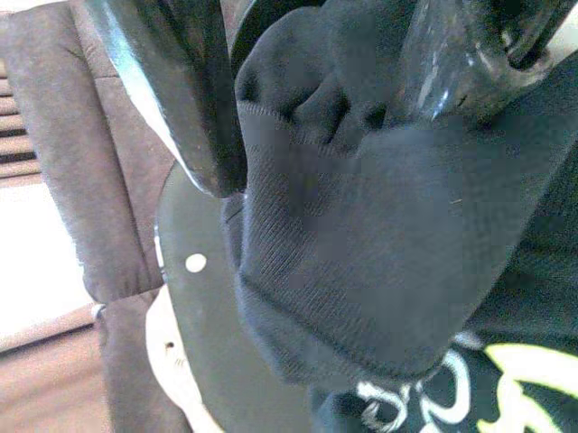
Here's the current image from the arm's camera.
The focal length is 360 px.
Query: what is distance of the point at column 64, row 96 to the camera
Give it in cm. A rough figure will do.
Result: 80 cm.
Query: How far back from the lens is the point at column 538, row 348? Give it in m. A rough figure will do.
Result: 0.09 m.
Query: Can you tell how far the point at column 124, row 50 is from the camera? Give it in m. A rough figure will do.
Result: 0.06 m.
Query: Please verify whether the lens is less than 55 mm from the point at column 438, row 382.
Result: No.
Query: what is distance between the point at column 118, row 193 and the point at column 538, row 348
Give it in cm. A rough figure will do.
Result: 93 cm.
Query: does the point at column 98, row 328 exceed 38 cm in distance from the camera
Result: Yes.
